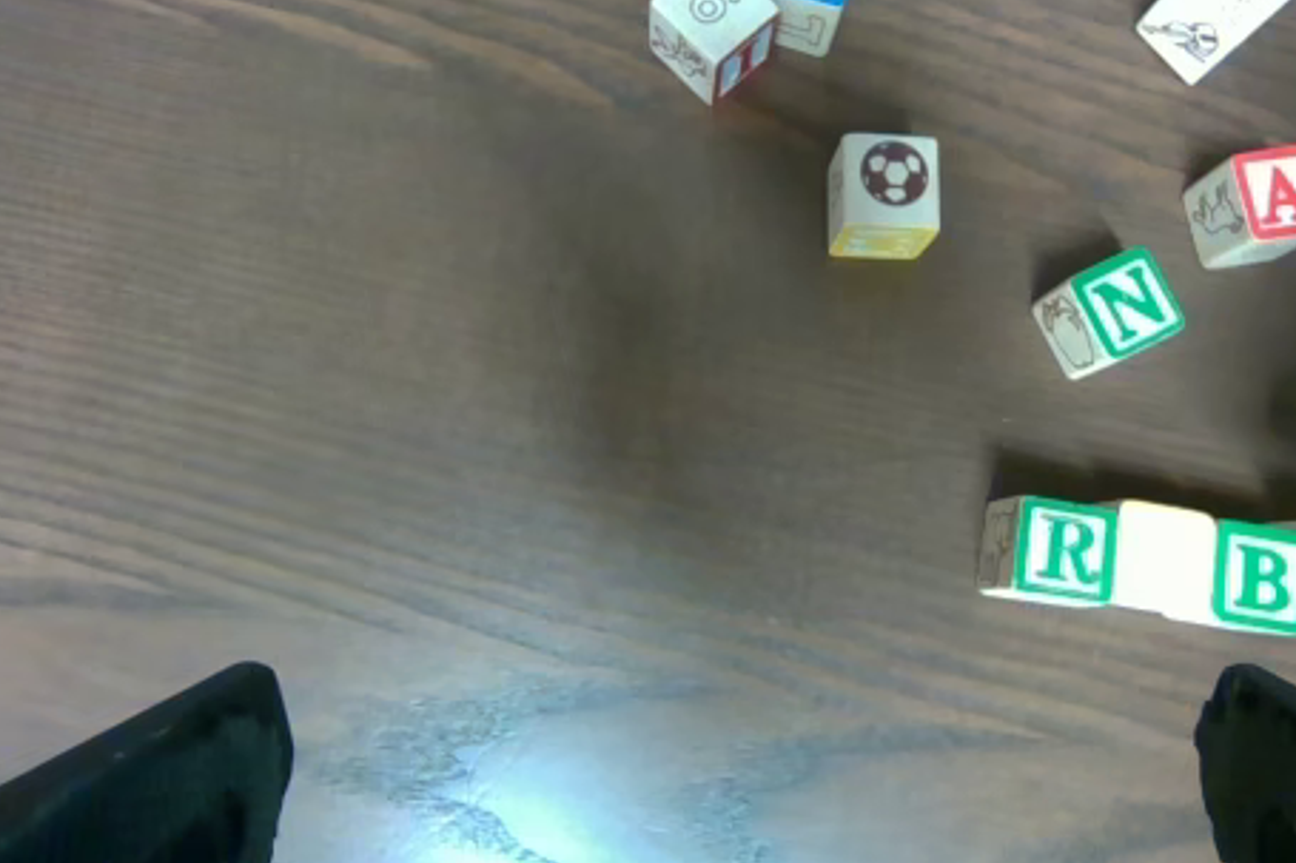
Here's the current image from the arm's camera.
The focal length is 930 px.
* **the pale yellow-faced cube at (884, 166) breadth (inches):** 1.3
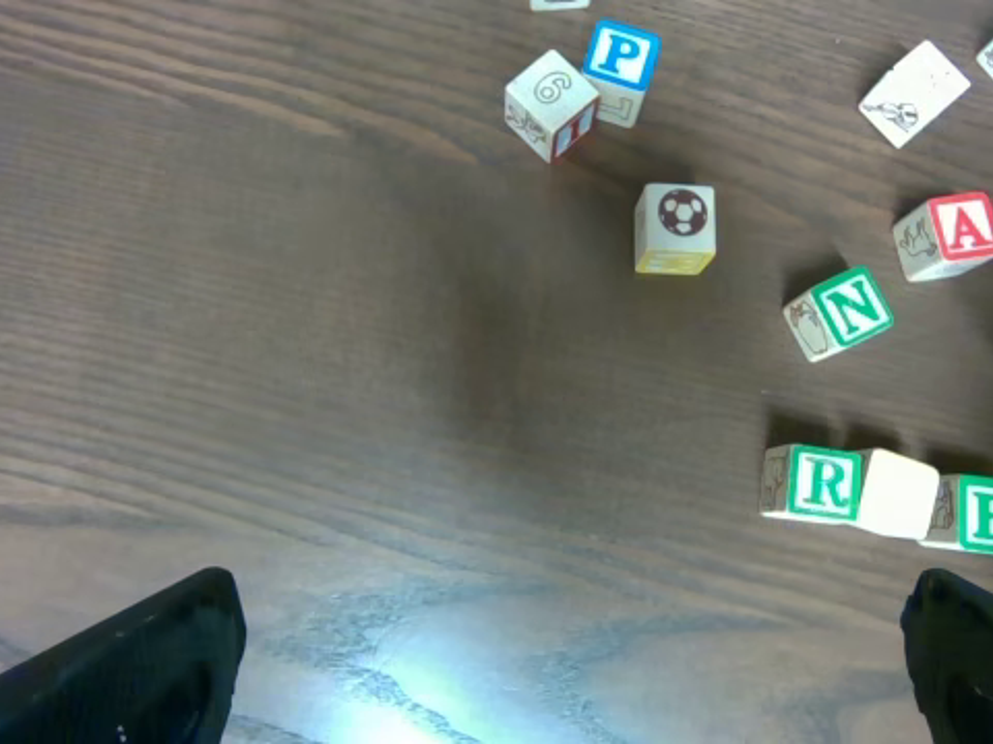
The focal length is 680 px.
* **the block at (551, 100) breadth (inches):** 1.4
